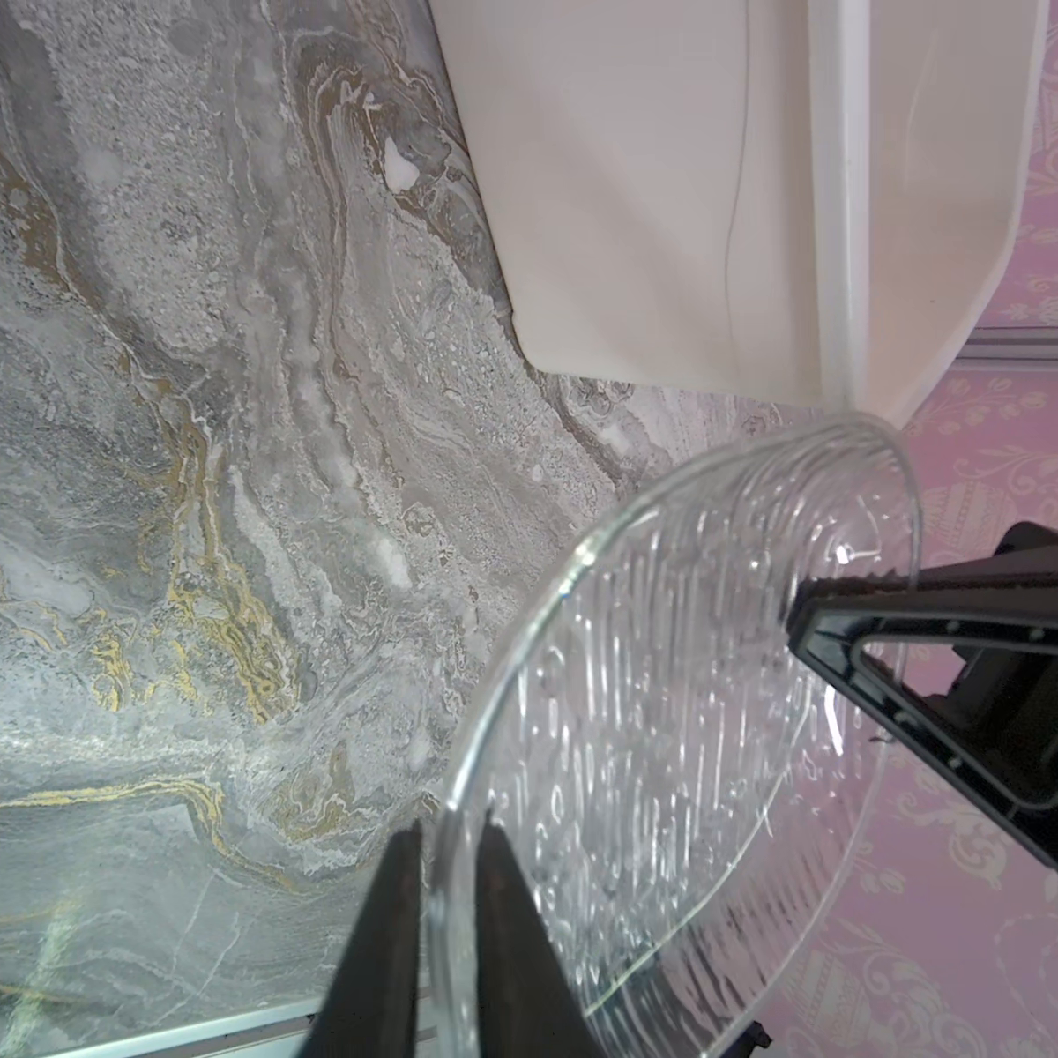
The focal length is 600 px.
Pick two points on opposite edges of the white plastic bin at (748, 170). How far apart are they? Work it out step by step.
True size ≈ 27.7 cm
Opposite edges: (487, 211), (1017, 211)
Size in the image = 1017 − 487 = 530 px
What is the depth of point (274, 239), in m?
0.25
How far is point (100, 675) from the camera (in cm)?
23.4
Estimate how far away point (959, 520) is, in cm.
73.0
